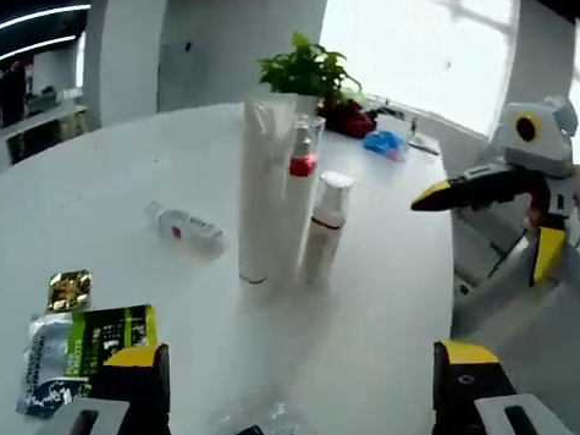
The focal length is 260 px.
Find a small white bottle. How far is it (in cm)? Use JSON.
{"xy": [330, 215], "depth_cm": 22.5}
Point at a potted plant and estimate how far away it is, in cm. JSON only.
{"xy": [313, 72], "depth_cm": 81.0}
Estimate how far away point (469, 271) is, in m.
0.94
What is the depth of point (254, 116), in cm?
14.0
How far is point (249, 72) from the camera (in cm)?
226.7
